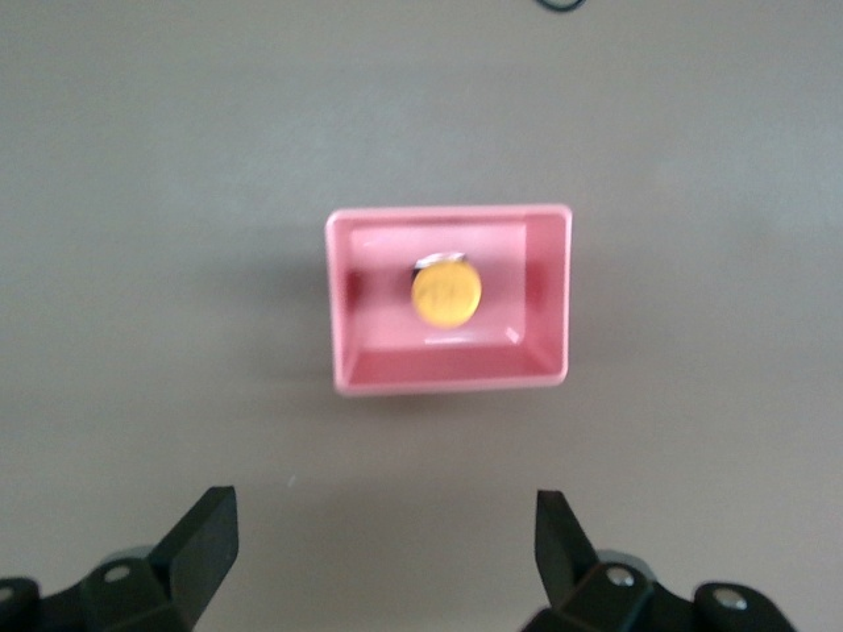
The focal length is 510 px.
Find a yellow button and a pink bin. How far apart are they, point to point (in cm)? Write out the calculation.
Yellow button: at (445, 286), depth ~ 29.4 cm
Pink bin: at (510, 345), depth ~ 38.2 cm
Offset in the image plane ~ 6.5 cm
Depth offset = 38.2 - 29.4 = 8.8 cm
Straight-line distance = sqrt(offset in the image plane**2 + depth offset**2) = sqrt(6.5**2 + 8.8**2) = 10.9 cm
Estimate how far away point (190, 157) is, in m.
0.347
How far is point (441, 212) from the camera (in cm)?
31.3
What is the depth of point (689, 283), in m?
0.393
